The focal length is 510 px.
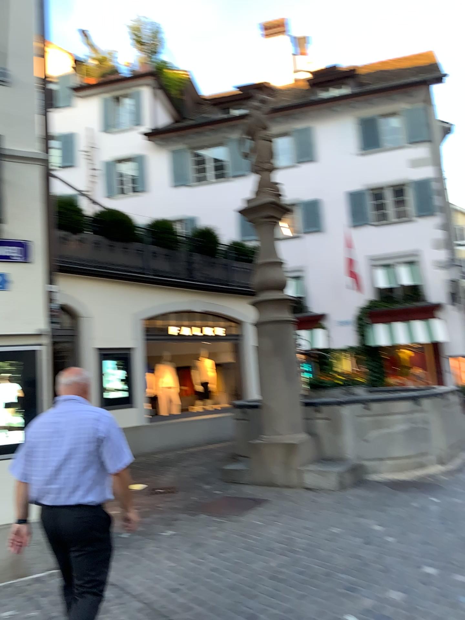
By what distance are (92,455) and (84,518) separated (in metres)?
0.32

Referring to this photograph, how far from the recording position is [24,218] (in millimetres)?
4715

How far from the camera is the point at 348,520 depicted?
4773mm

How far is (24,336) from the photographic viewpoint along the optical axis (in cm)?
456

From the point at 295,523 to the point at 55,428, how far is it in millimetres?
2921

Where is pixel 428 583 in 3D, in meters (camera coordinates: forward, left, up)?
(3.54, -1.36, -1.93)

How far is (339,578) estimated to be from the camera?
3.67m

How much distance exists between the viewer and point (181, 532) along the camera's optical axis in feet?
15.5

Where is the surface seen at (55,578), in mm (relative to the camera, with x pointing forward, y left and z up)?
(4023, 1376, -2157)

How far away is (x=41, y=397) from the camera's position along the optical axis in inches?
185

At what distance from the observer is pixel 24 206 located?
15.5ft

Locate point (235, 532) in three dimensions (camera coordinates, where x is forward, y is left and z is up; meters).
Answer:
(4.63, -0.03, -2.07)

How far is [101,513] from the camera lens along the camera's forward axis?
279 centimetres

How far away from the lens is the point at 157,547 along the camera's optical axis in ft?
14.6
